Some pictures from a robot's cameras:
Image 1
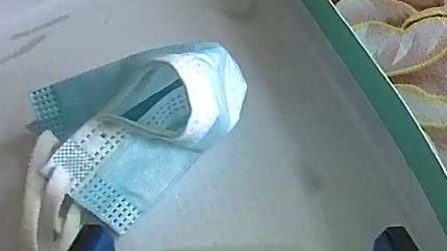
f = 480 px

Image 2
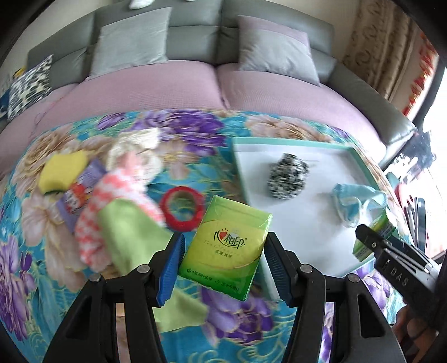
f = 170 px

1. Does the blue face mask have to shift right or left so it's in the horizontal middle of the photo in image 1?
Right.
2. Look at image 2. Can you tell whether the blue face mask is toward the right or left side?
Right.
